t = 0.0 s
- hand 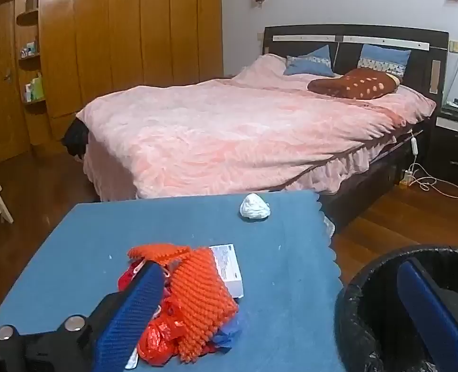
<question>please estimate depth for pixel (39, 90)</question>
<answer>It's about 2.49 m away.</answer>
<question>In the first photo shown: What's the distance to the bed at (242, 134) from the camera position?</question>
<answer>Looks like 0.98 m.</answer>
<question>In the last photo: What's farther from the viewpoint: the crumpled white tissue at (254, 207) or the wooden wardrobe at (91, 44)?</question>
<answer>Looks like the wooden wardrobe.</answer>
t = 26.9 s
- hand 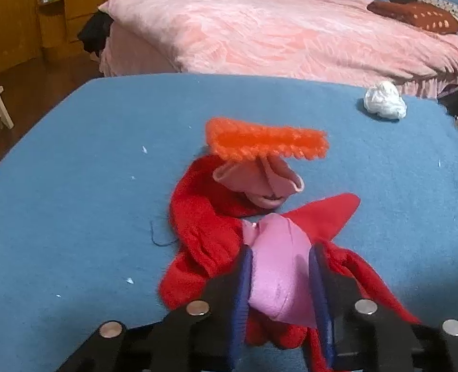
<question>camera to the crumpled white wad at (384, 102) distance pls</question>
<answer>About 0.31 m from the camera.</answer>
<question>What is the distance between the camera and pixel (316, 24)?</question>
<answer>That's 0.68 m.</answer>
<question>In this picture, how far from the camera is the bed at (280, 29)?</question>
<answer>The bed at (280, 29) sits about 0.58 m away.</answer>
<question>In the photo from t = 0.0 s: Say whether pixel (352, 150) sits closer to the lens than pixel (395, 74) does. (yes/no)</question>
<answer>yes</answer>
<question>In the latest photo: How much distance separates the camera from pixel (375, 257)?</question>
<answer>Estimated at 0.18 m.</answer>
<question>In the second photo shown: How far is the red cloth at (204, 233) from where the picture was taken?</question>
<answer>Around 0.16 m.</answer>
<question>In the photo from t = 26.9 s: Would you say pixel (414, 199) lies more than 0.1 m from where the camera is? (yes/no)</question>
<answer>yes</answer>
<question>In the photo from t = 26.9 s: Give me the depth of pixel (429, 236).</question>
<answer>It's roughly 0.19 m from the lens.</answer>
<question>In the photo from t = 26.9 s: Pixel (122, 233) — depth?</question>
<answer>About 0.20 m from the camera.</answer>
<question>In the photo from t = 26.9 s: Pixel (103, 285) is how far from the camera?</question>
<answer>It's 0.17 m away.</answer>
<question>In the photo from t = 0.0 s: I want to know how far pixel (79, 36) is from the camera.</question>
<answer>Around 2.46 m.</answer>
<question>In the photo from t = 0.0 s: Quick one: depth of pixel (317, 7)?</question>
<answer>About 2.26 m from the camera.</answer>
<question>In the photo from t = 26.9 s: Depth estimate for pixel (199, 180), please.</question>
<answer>Pixel (199, 180) sits about 0.20 m away.</answer>
